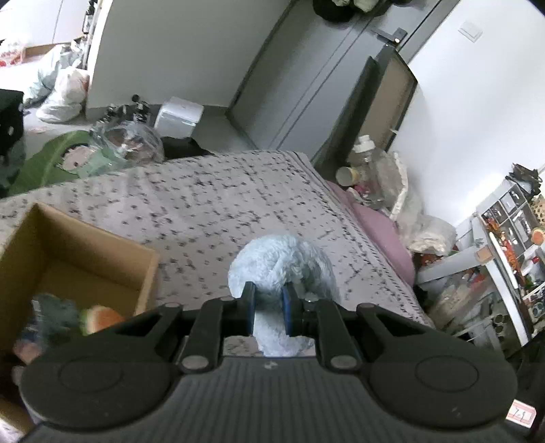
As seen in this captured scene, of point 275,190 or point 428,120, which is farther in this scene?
point 428,120

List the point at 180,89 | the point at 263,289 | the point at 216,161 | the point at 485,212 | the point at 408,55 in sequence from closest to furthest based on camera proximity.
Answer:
the point at 263,289, the point at 216,161, the point at 485,212, the point at 408,55, the point at 180,89

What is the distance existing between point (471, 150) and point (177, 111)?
1.32 metres

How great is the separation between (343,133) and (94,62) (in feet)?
3.71

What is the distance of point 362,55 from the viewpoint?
2.954 ft

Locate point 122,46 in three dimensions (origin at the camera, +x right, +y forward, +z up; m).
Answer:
(-0.668, 0.779, 0.821)

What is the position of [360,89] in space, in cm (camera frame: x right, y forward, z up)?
(25.7, 61.1, 39.0)

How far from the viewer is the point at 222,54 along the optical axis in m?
1.16

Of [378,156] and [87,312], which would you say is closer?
[87,312]

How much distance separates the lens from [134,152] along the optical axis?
0.92 meters

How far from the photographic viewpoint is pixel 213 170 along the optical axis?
463mm

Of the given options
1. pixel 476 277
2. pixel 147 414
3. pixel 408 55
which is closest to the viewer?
pixel 147 414

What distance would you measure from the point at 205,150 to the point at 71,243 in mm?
1075

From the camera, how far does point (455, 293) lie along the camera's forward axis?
28.23 inches

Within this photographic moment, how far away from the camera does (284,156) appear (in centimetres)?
61.9

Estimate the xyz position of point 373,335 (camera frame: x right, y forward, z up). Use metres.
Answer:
(0.034, 0.073, -0.035)

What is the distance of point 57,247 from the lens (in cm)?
21.2

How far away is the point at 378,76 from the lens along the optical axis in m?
0.59

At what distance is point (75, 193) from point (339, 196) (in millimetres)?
600

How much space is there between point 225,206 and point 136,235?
0.16 meters

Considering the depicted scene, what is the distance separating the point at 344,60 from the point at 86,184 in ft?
3.80

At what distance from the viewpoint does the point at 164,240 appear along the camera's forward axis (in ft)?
1.11

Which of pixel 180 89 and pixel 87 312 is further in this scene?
pixel 180 89
